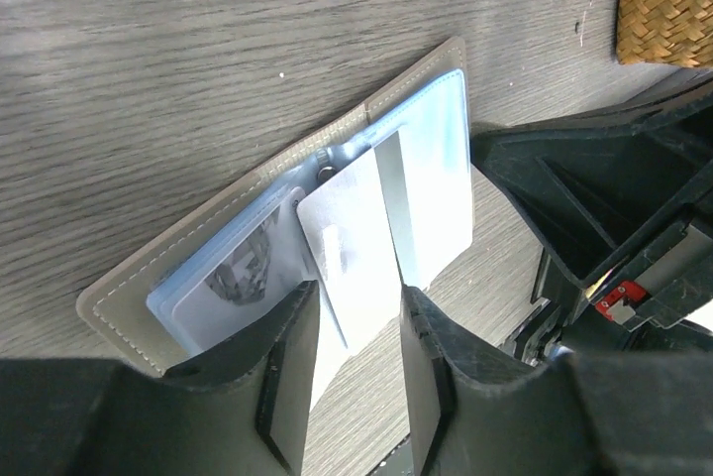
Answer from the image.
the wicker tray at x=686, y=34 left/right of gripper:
right
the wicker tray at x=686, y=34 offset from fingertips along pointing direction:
17.3 cm
